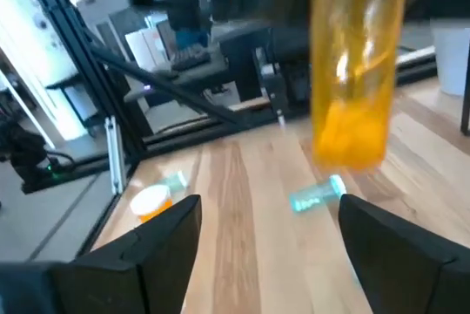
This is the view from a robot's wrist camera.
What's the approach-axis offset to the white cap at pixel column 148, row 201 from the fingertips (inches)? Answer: 7 inches
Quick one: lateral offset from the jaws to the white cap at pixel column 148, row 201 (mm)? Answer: Left: 123 millimetres
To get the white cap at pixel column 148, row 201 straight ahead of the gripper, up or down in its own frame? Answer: Down
